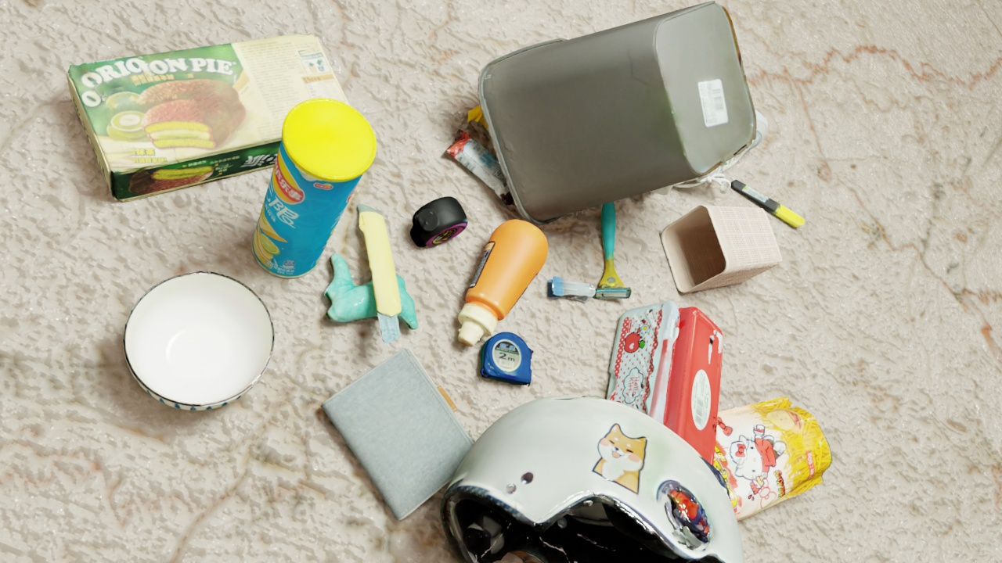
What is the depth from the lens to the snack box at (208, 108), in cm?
70.7
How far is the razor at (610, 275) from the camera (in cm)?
86.8
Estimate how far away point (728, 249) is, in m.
0.86
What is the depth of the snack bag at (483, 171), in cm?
83.6
